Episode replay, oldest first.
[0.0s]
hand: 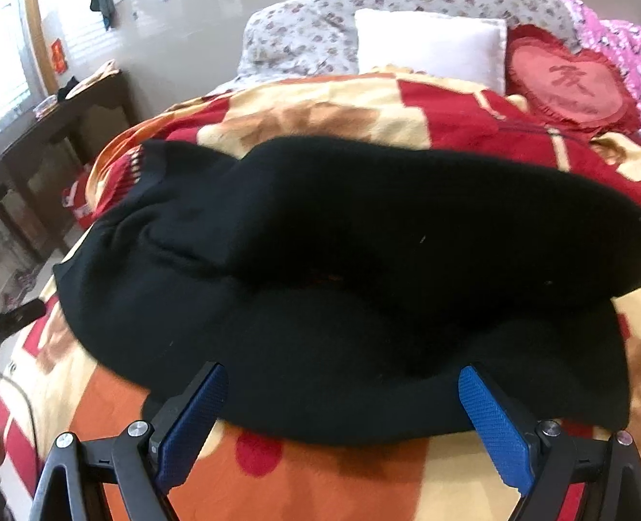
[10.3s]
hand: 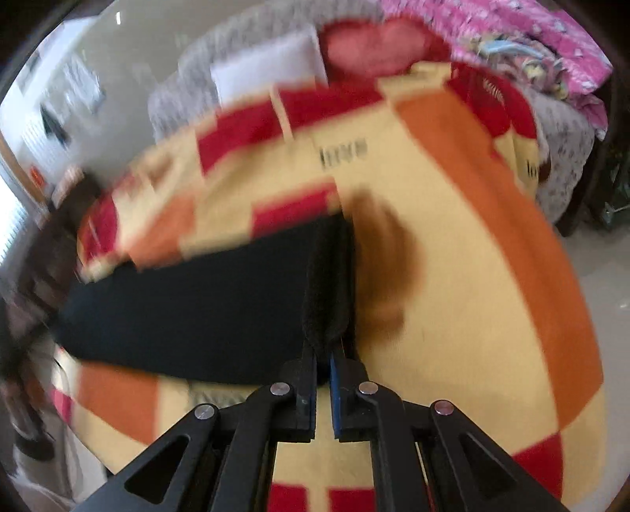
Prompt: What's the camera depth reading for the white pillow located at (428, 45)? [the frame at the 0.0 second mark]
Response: That's 552 millimeters.

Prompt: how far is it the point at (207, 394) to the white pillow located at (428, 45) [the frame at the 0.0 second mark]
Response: Straight line: 794 millimeters.

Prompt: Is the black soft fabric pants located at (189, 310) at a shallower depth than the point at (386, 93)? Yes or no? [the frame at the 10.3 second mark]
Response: Yes.

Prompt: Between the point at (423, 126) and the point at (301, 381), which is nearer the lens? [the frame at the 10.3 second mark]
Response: The point at (301, 381), it seems.

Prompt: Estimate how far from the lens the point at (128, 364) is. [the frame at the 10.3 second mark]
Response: I'd estimate 181 millimeters.

